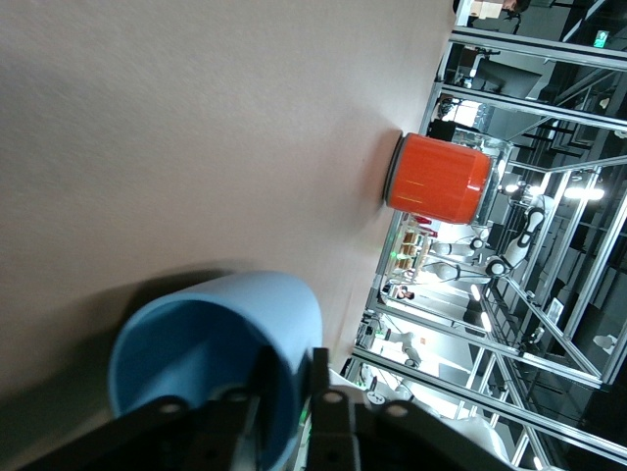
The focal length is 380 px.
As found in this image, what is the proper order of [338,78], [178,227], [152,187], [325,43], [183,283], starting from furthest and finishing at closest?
[338,78], [325,43], [183,283], [178,227], [152,187]

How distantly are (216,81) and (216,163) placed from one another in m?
0.035

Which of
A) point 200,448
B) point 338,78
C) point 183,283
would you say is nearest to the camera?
point 200,448

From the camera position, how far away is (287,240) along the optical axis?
311 mm

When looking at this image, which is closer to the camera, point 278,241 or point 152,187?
point 152,187

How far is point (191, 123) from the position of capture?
0.149 meters

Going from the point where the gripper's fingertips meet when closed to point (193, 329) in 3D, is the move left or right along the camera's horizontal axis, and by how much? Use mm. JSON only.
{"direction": "left", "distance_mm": 54}

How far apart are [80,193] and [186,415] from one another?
73 millimetres

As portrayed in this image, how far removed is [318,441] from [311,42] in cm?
22.7

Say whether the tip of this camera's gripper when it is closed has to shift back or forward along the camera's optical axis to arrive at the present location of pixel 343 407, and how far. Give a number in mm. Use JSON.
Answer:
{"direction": "back", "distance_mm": 50}

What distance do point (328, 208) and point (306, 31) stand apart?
21.0 cm

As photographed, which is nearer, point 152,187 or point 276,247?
point 152,187

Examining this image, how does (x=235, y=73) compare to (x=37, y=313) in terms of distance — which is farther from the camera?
(x=235, y=73)

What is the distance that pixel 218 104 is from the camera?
0.533ft

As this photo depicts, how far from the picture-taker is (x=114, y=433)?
0.099 meters

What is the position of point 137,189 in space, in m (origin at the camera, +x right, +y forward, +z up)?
(-0.063, 0.132, 0.017)

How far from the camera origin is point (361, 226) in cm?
69.1

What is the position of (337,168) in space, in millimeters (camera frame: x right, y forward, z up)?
(22, 402, 75)

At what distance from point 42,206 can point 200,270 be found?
0.094 meters

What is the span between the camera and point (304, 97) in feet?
0.836

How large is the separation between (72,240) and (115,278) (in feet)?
0.084

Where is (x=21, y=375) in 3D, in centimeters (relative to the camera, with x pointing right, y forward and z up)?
(-8.7, 11.1, -4.0)

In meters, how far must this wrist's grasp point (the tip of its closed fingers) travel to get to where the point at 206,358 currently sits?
0.064

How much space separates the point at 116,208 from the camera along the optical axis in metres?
0.125

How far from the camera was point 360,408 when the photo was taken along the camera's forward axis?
119 mm

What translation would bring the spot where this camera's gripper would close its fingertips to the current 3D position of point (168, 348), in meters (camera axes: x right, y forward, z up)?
(-0.060, 0.014, 0.011)

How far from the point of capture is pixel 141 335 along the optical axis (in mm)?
155
